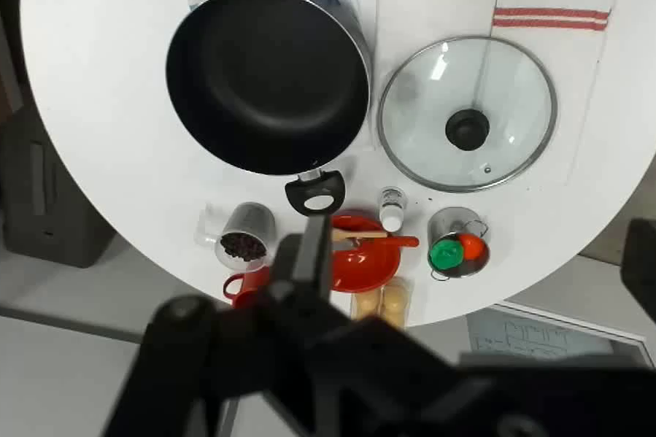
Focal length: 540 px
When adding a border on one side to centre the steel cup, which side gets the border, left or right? right
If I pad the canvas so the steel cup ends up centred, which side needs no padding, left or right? left
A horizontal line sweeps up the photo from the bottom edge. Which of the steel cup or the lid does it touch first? the steel cup
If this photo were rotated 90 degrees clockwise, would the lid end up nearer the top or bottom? bottom
